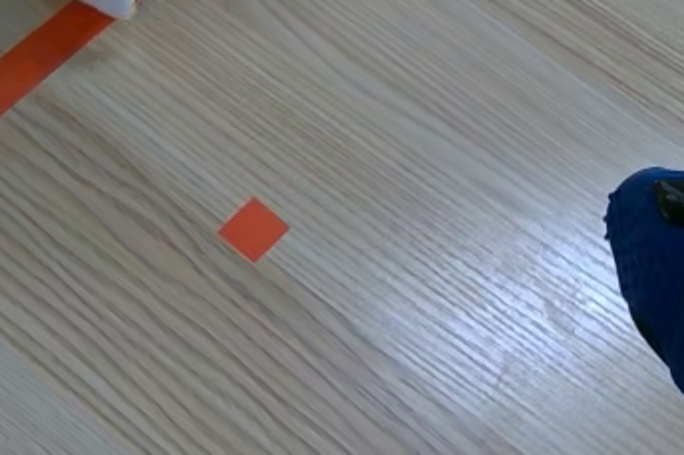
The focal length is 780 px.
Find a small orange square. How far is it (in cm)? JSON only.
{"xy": [253, 229], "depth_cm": 29.9}
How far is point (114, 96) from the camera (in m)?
0.314
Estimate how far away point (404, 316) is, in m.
0.294
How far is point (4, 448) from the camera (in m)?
0.255
